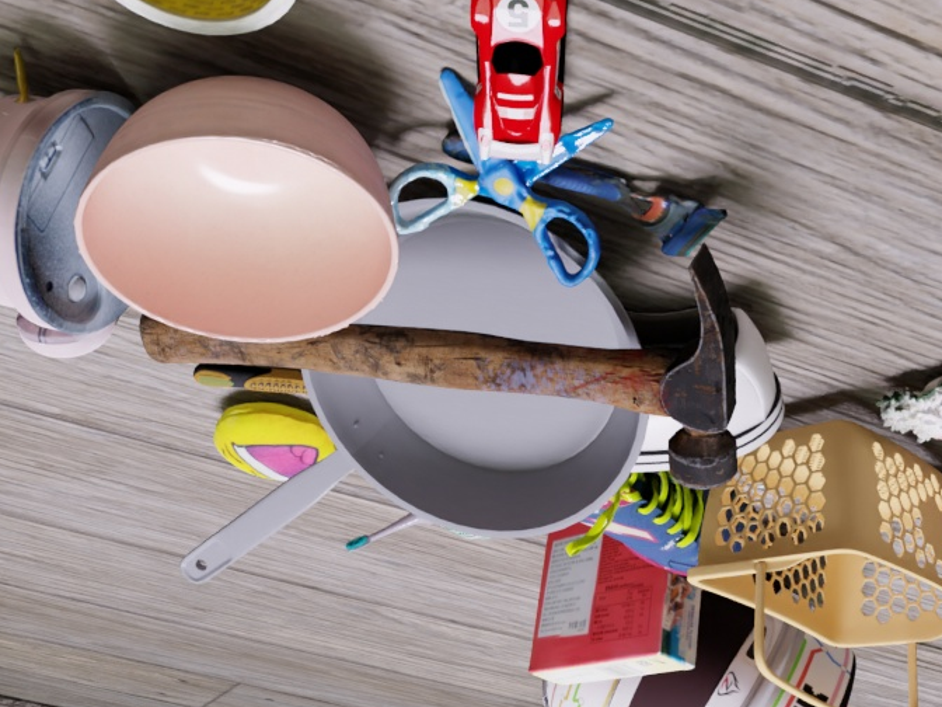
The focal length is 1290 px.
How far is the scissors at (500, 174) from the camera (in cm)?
60.5
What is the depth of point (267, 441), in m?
0.949
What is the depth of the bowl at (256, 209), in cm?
61.1
